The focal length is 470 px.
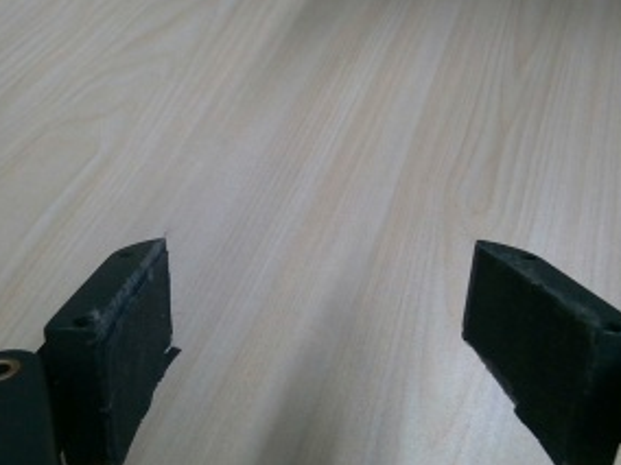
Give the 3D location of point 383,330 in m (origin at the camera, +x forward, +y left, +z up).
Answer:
(0.167, -0.025, -0.034)

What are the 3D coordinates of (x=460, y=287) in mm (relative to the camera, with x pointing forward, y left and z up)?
(180, -55, -20)

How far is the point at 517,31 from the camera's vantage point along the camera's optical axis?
27.6cm

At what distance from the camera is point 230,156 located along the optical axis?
0.20 m

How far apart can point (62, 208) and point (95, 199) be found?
0.042ft

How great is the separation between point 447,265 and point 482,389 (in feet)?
0.15

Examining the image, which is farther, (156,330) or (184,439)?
(184,439)

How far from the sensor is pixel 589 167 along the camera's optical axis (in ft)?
0.73

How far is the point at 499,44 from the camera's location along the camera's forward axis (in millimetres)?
267

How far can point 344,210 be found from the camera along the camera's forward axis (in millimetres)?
193

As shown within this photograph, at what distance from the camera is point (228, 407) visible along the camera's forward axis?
14.6 centimetres

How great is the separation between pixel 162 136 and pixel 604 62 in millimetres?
237

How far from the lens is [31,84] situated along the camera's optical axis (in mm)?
215

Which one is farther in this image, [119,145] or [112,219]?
[119,145]

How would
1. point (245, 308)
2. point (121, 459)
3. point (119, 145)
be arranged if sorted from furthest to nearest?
point (119, 145)
point (245, 308)
point (121, 459)

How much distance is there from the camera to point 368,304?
172mm

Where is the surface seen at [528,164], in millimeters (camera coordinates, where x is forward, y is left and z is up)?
(219, -97, 30)

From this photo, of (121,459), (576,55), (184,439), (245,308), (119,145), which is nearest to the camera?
(121,459)

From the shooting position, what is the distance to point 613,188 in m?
0.22

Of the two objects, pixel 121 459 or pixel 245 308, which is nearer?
pixel 121 459

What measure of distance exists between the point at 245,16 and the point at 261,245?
148 millimetres

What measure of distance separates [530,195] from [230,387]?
0.486ft

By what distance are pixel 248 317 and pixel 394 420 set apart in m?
0.06
